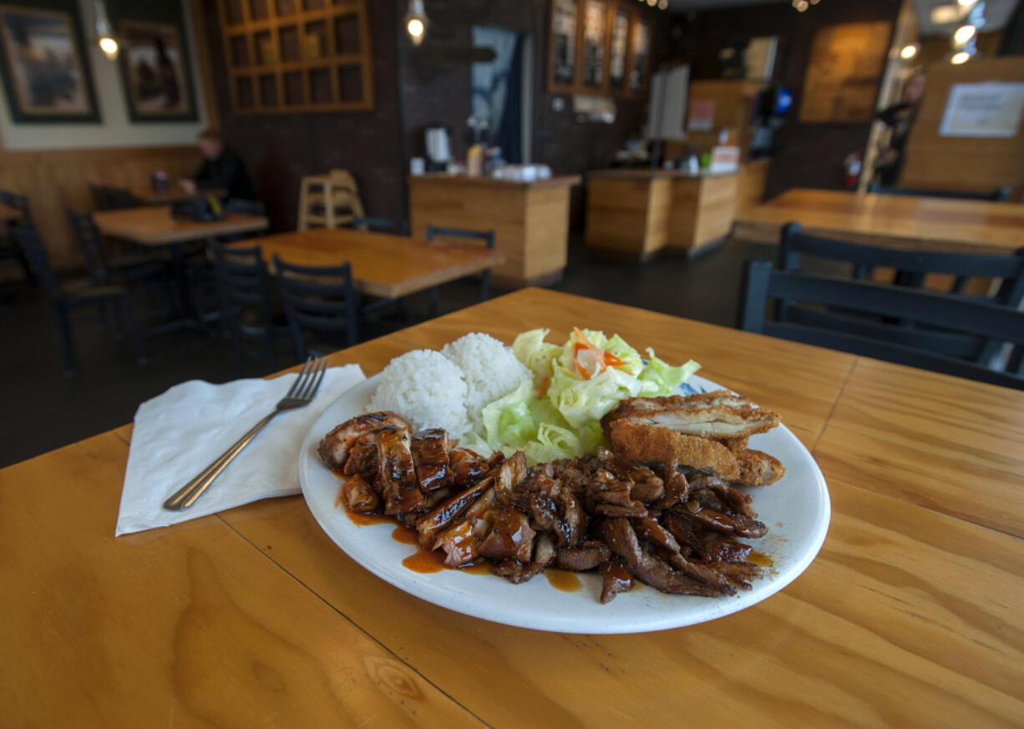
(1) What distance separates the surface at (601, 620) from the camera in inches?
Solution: 10.5 inches
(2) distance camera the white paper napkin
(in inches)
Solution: 16.7 inches
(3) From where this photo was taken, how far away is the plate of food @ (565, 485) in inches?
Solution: 13.4 inches
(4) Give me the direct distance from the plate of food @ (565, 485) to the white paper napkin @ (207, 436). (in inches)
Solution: 9.6 inches
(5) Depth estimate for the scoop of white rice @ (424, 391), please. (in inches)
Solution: 15.9 inches
